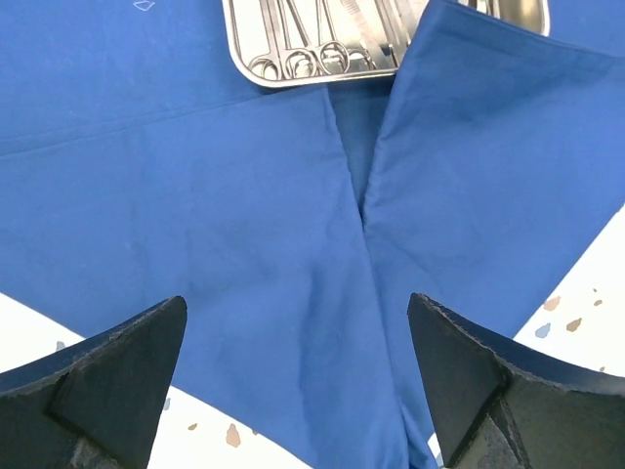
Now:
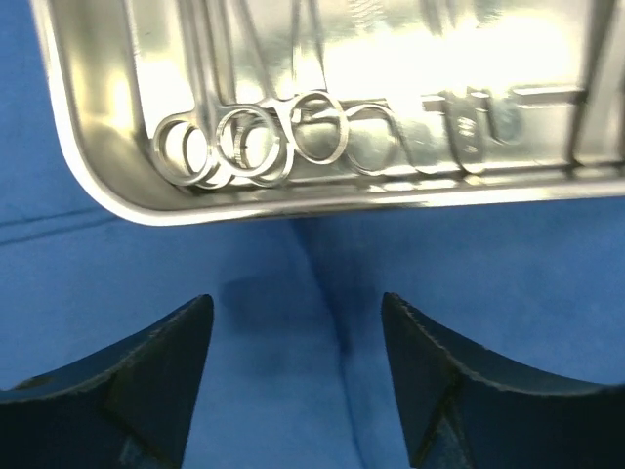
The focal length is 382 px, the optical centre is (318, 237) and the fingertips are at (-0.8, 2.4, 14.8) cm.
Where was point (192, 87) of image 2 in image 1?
[269, 42]
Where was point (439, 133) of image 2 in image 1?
[390, 61]
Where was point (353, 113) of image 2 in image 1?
[350, 52]
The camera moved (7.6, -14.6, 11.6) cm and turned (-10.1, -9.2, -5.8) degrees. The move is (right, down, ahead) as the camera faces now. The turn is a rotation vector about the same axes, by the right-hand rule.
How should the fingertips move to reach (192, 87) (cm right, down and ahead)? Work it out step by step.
Match in image 1: (269, 42)
Lens distortion: small
With the camera's turn undone = (269, 42) rotated by (10.1, 9.2, 5.8) degrees = (354, -53)
Parallax in x = 354 - 192 = 162 px
Pixels from centre = 354 - 318 = 36 px
Depth = (focal length * move right - pixels from centre * move ahead) / parallax = (382 * 7.6 - 36 * 11.6) / 162 = (2903.2 - 417.6) / 162 = 2485.6 / 162 = 15.3 cm
Right of the camera = (x - centre x) * depth / focal length = (192 - 318) * 15.3 / 382 = -5.0 cm
Down from the camera = (y - centre y) * depth / focal length = (87 - 237) * 15.3 / 382 = -6.0 cm
Offset = (right, down, depth) - fingertips = (-5.0, -6.0, 15.3) - (-0.8, 2.4, 14.8) = (-4.2, -8.4, 0.5) cm
Would the fingertips close on that exact spot? no
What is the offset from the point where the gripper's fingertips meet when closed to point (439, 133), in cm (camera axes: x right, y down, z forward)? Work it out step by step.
Match in image 1: (390, 61)
Lens distortion: small
With the camera's turn undone = (390, 61) rotated by (10.1, 9.2, 5.8) degrees = (492, -28)
Parallax in y = -28 - 133 = -161 px
Pixels from centre = -28 - 237 = -265 px
Depth = (focal length * move down - pixels from centre * move ahead) / parallax = (382 * (-14.6) - (-265) * 11.6) / (-161) = (-5577.2 - (-3074)) / (-161) = -2503.2 / (-161) = 15.5 cm
Right of the camera = (x - centre x) * depth / focal length = (439 - 318) * 15.5 / 382 = 4.9 cm
Down from the camera = (y - centre y) * depth / focal length = (133 - 237) * 15.5 / 382 = -4.2 cm
Offset = (right, down, depth) - fingertips = (4.9, -4.2, 15.5) - (-0.8, 2.4, 14.8) = (5.7, -6.6, 0.7) cm
Would the fingertips close on that exact spot? no
